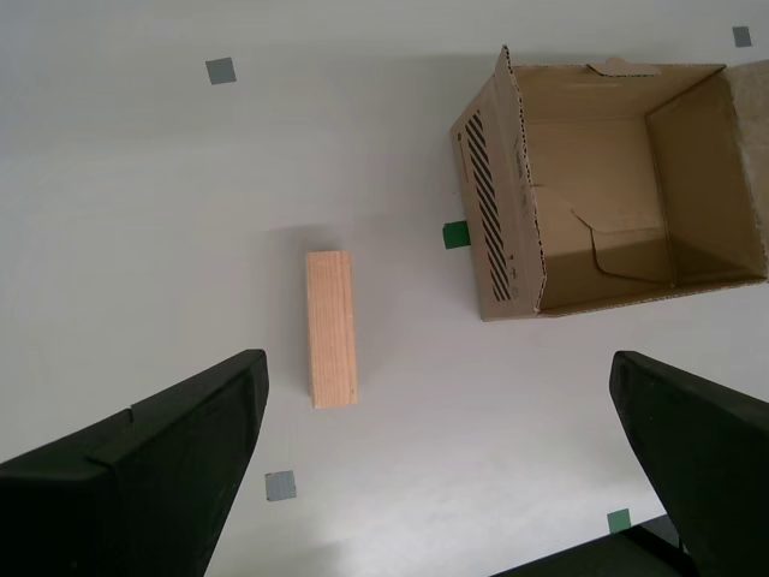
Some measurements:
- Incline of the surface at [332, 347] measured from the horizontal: 4°
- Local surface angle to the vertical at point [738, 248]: 1°
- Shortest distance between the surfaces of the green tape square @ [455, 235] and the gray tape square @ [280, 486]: 254 millimeters
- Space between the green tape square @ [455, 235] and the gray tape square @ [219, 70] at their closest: 239 millimeters
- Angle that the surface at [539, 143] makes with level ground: 3°
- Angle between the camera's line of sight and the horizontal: 78°
